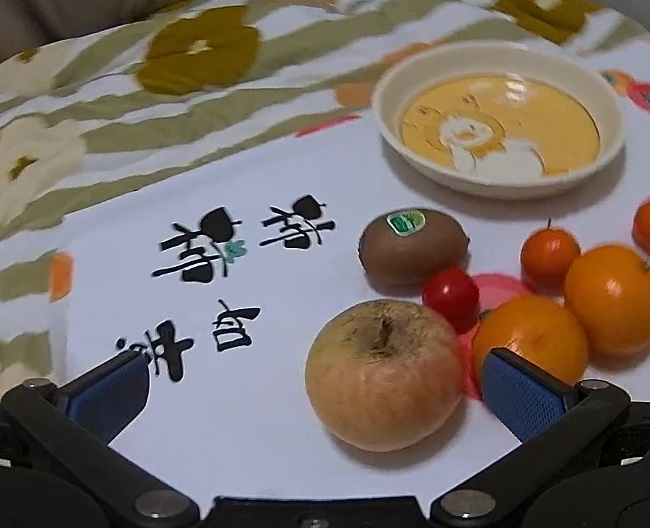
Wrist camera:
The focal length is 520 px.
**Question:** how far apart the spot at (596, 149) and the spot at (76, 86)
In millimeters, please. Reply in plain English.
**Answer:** I'd say 1025 millimetres.

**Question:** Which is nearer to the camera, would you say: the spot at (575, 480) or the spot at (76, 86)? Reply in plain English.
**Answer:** It's the spot at (575, 480).

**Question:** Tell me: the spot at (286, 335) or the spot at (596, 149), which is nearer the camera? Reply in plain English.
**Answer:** The spot at (286, 335) is closer.

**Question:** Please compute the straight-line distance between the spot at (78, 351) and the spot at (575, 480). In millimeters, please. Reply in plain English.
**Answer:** Around 323 millimetres.

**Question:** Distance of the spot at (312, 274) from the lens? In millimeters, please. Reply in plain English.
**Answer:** 328 millimetres.

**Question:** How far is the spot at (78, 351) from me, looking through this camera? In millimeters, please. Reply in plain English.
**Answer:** It's roughly 316 millimetres from the lens.

